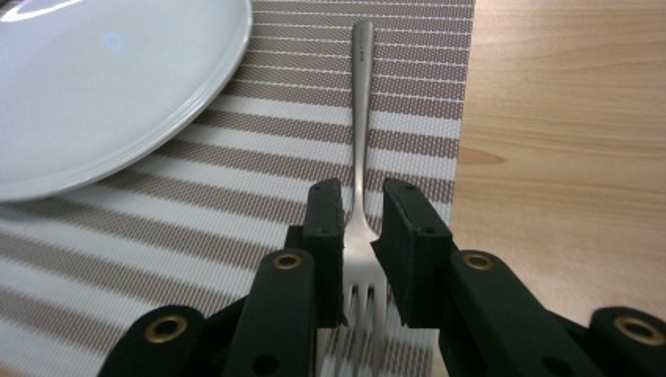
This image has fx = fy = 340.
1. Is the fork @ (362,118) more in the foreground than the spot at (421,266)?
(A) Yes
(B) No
(B) No
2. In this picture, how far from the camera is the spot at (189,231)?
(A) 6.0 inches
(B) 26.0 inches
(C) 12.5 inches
(A) 6.0 inches
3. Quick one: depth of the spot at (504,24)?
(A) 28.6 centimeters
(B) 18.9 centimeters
(B) 18.9 centimeters
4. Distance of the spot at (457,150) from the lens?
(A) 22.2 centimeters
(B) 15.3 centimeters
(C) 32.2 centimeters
(B) 15.3 centimeters
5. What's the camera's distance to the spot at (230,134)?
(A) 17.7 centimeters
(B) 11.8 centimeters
(A) 17.7 centimeters
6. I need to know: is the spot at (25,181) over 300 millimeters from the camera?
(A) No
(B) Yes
(A) No
